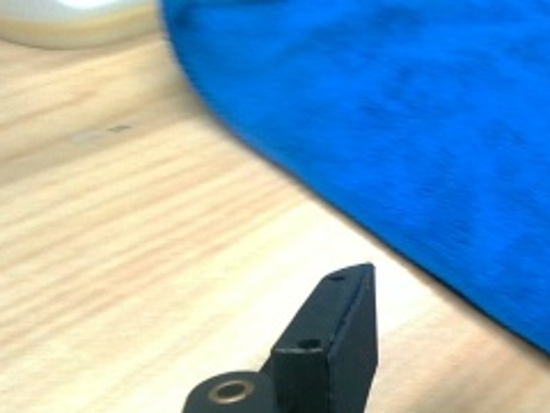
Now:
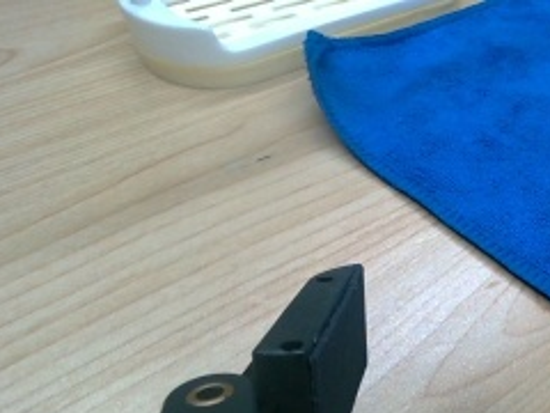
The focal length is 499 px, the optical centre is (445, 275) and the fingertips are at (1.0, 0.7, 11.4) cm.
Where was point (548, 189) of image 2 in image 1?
[433, 158]
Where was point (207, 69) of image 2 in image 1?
[50, 26]
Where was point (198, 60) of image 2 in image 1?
[38, 15]
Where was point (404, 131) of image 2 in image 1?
[281, 98]
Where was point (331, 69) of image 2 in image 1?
[195, 29]
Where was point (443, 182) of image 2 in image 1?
[321, 152]
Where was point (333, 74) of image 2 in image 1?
[198, 33]
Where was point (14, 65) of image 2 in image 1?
out of view
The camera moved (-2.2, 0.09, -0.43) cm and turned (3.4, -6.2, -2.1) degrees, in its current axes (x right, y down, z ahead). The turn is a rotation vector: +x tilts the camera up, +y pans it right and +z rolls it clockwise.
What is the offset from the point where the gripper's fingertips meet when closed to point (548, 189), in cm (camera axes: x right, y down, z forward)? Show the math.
In image 1: (433, 158)
Lens distortion: small
Corrected for the turn = (433, 158) rotated by (-3.4, 6.2, 2.1) degrees = (491, 189)
Disparity in x = 491 - 548 = -57 px
Pixels from centre = 491 - 445 = 46 px
Depth = (focal length * move right - pixels from centre * move ahead) / disparity = (499 * (-2.2) - 46 * (-0.43)) / (-57) = (-1097.8 - (-19.78)) / (-57) = -1078.02 / (-57) = 18.9 cm
Right of the camera = (x - centre x) * depth / focal length = (548 - 445) * 18.9 / 499 = 3.9 cm
Down from the camera = (y - centre y) * depth / focal length = (189 - 275) * 18.9 / 499 = -3.3 cm
Offset = (right, down, depth) - fingertips = (3.9, -3.3, 18.9) - (1.0, 0.7, 11.4) = (2.9, -4.0, 7.5) cm
Between the fingers? no
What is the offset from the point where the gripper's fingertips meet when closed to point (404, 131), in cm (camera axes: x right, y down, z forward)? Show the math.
In image 1: (281, 98)
Lens distortion: small
Corrected for the turn = (281, 98) rotated by (-3.4, 6.2, 2.1) degrees = (347, 130)
Disparity in x = 347 - 404 = -57 px
Pixels from centre = 347 - 445 = -98 px
Depth = (focal length * move right - pixels from centre * move ahead) / disparity = (499 * (-2.2) - (-98) * (-0.43)) / (-57) = (-1097.8 - 42.14) / (-57) = -1139.94 / (-57) = 20.0 cm
Right of the camera = (x - centre x) * depth / focal length = (404 - 445) * 20.0 / 499 = -1.6 cm
Down from the camera = (y - centre y) * depth / focal length = (131 - 275) * 20.0 / 499 = -5.8 cm
Offset = (right, down, depth) - fingertips = (-1.6, -5.8, 20.0) - (1.0, 0.7, 11.4) = (-2.6, -6.5, 8.6) cm
Between the fingers? no
